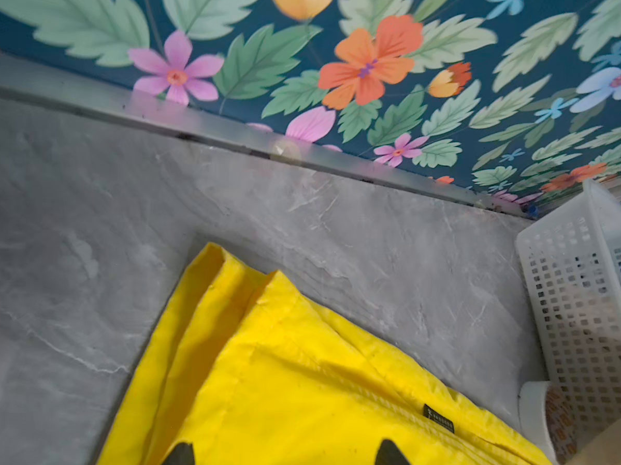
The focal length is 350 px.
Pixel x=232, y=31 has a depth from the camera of 22.0 centimeters.
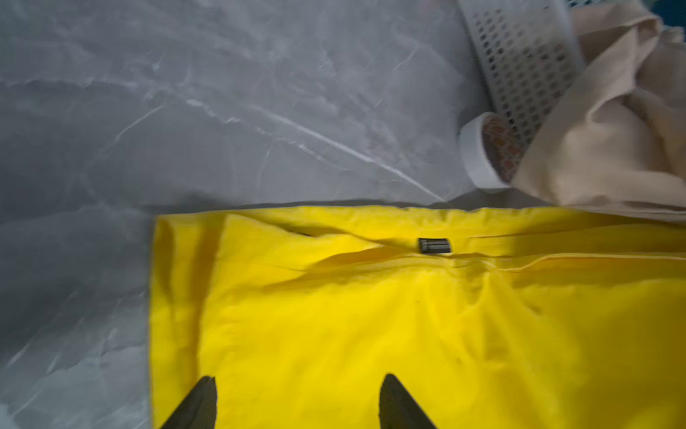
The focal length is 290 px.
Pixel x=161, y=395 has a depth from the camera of 14.7 centimeters.
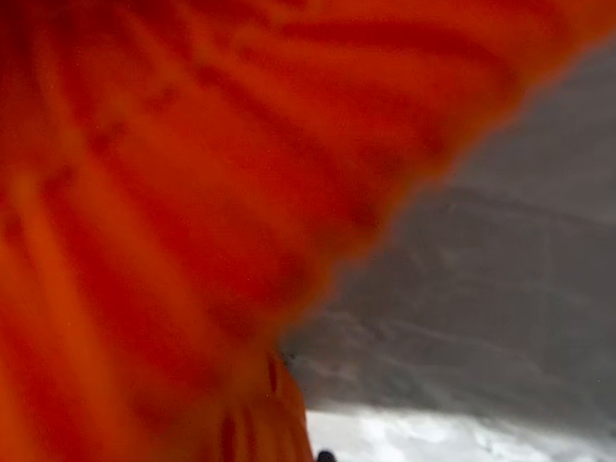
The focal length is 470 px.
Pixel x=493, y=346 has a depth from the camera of 8.2 centimeters.
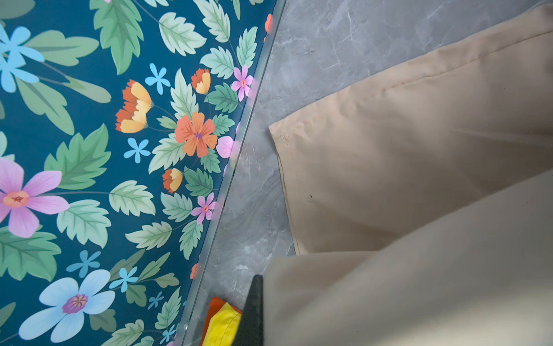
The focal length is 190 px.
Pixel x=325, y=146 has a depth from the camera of 29.3 centimeters.
